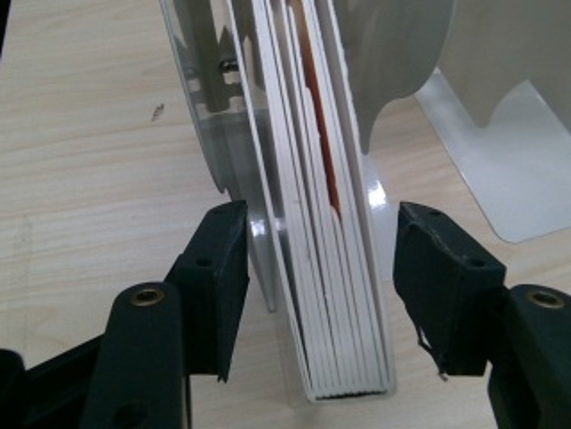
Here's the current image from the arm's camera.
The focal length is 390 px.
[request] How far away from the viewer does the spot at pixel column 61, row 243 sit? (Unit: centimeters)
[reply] Close to 22.0 cm.
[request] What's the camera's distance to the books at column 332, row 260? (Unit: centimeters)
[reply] Maybe 11.6 cm.
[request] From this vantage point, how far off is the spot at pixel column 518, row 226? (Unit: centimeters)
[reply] It's 22.2 cm away.
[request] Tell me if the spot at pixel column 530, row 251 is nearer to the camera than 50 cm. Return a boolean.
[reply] True
